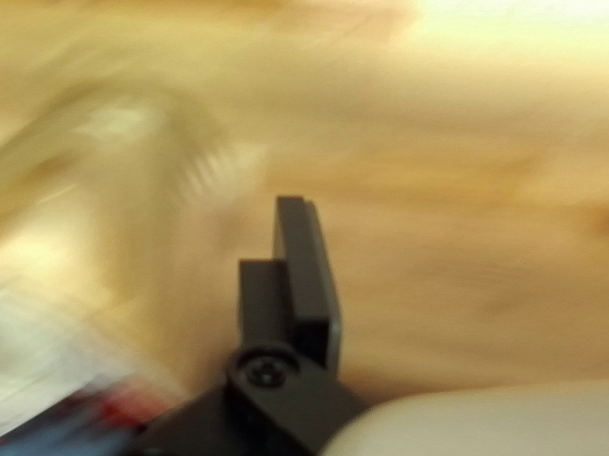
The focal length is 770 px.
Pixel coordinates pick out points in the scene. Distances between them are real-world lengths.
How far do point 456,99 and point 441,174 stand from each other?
0.042m

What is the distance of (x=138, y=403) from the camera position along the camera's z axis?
0.287 meters

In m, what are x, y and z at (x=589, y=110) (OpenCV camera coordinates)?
(0.129, -0.054, 0.366)

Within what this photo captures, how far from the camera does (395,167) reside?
393 mm

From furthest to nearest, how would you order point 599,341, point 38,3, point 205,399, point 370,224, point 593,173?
1. point 599,341
2. point 370,224
3. point 593,173
4. point 38,3
5. point 205,399

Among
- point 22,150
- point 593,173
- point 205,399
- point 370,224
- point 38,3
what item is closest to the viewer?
point 205,399

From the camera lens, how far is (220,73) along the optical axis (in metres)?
0.370

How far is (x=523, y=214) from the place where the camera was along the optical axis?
40.3cm

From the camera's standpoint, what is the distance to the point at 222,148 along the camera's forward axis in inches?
15.56

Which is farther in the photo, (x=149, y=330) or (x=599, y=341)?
(x=599, y=341)

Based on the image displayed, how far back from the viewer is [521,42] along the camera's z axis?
1.146 ft

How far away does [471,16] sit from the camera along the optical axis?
344mm

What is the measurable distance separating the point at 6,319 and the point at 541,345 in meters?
0.322

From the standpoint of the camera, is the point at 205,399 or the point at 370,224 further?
the point at 370,224

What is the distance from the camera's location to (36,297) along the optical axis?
228mm

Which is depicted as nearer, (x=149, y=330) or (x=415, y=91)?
(x=149, y=330)

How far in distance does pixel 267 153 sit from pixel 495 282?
0.475ft

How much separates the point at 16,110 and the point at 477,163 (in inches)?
9.41

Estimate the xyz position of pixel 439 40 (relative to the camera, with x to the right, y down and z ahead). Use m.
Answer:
(0.059, -0.084, 0.352)

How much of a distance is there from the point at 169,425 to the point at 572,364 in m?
0.404

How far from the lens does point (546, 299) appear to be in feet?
1.428

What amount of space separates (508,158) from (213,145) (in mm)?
146

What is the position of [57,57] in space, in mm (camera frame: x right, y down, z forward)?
(-124, -86, 372)
